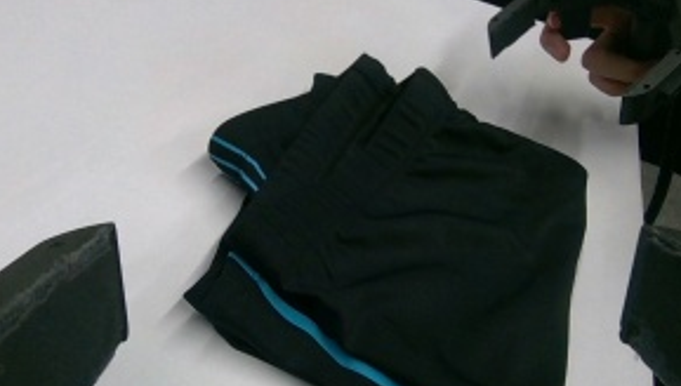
depth reading for pixel <366, 64> ... 31.4 cm
Euclidean pixel <81, 182>–pixel <458, 241> ... 19.5 cm
closer to camera (pixel <81, 182> vs pixel <517, 22>) ... pixel <81, 182>
pixel <458, 241> distance to camera ... 26.3 cm
distance between pixel <83, 85> and pixel <149, 118> ... 5.2 cm
sensor-to-pixel <594, 27> distance ... 36.8 cm
pixel <366, 64>–pixel <517, 22> distance ... 10.3 cm
pixel <83, 85> distance to camera ... 31.8 cm
